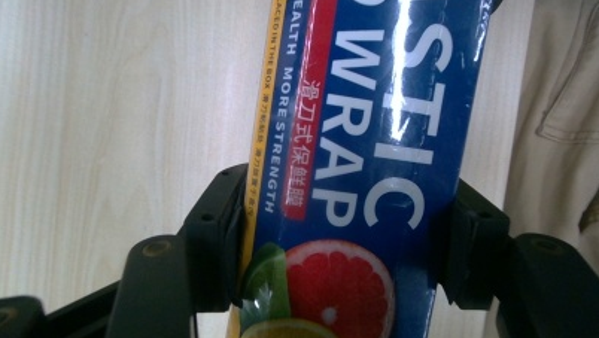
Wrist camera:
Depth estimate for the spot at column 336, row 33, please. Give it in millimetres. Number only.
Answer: 67
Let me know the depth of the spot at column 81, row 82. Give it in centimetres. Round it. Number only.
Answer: 20
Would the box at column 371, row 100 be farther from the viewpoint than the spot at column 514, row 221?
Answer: no
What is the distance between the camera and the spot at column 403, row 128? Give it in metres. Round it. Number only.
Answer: 0.07
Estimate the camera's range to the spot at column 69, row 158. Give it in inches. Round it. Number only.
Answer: 8
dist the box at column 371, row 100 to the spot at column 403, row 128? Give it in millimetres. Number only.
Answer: 9
